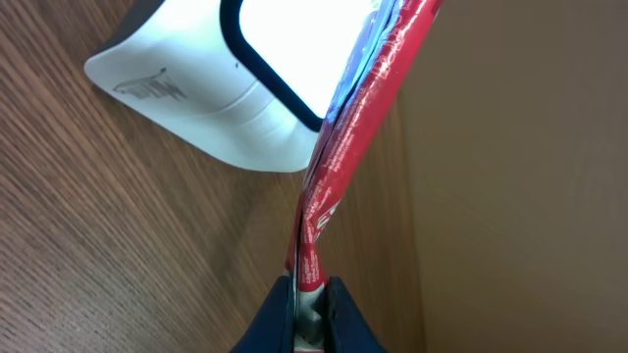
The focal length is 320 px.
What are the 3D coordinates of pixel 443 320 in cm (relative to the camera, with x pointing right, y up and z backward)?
(22.3, -24.3, -53.3)

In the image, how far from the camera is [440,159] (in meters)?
0.340

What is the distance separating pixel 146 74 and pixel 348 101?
2.73 inches

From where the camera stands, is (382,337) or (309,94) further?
(382,337)

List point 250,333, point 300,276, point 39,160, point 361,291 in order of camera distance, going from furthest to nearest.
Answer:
point 361,291
point 39,160
point 300,276
point 250,333

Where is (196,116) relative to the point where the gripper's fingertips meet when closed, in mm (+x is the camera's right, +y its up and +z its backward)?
(-45, 59, -31)

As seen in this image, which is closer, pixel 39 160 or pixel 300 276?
pixel 300 276

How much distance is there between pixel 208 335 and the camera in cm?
20.6

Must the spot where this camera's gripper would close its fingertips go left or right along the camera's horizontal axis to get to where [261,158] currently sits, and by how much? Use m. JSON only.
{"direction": "left", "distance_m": 0.023}

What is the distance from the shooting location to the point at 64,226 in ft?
0.432

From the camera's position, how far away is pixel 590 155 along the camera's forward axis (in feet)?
0.805

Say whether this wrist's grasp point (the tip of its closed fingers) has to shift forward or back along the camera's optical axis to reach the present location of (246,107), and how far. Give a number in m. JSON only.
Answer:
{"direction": "forward", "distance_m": 0.021}

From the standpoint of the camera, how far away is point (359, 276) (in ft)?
1.149

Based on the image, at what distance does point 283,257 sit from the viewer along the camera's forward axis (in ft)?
0.804

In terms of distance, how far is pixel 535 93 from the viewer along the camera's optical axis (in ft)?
0.798

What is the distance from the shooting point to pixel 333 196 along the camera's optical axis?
0.088 metres

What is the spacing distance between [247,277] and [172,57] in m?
0.164

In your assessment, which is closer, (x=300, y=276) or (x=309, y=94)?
(x=300, y=276)

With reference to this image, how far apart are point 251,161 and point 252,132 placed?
0.118 feet

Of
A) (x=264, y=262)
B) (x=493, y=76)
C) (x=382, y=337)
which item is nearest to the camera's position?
(x=264, y=262)

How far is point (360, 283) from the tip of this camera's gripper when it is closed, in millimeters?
282

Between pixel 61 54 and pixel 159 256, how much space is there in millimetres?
102

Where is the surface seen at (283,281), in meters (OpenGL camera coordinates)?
(-0.008, -0.029, -0.086)

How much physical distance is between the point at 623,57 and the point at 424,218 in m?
0.254

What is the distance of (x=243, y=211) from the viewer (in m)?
0.205

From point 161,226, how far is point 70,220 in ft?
0.133

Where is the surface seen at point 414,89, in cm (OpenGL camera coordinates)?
(10.1, 8.4, -30.9)
